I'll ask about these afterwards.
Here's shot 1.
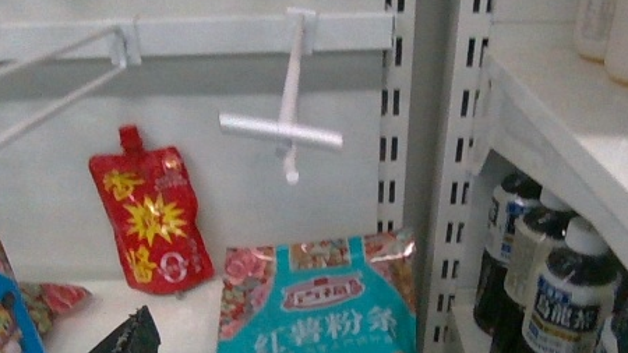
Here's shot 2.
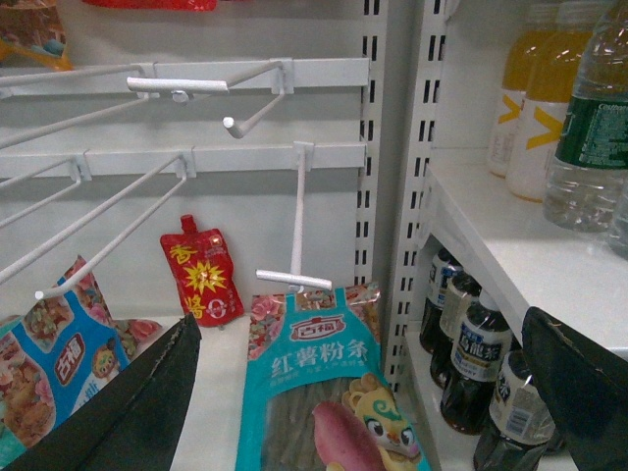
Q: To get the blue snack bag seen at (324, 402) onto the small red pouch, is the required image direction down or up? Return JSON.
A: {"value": "up"}
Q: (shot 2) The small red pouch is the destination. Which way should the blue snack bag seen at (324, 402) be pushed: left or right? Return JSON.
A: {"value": "left"}
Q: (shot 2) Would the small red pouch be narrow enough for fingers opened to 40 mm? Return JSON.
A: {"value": false}
